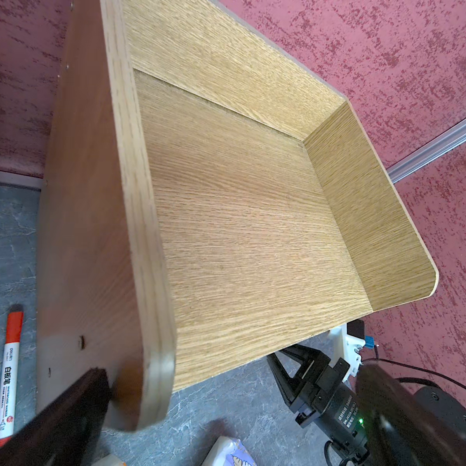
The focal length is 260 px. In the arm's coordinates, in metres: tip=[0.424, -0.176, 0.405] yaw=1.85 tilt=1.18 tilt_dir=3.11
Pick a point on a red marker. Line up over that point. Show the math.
Red marker: pixel (7, 395)
Going straight down, the gripper lands at: (156, 394)
Error right in the picture: about -0.068 m
Error up in the picture: about 0.015 m
Picture right, in the arm's axes = (cos(yaw), sin(yaw)) = (cos(1.85), sin(1.85)) = (-0.276, 0.961)
Picture up, in the arm's axes = (-sin(yaw), cos(yaw)) = (-0.961, -0.276)
Move = error right * picture right + error up * picture up = -0.068 * (-0.276, 0.961) + 0.015 * (-0.961, -0.276) = (0.004, -0.069) m
New position = tip + move = (0.424, -0.176) + (0.004, -0.069) = (0.428, -0.245) m
Distance to move = sqrt(0.004^2 + (-0.069)^2) = 0.069 m
Lined up before the move (within 0.02 m)? 0.069 >= 0.02, so no
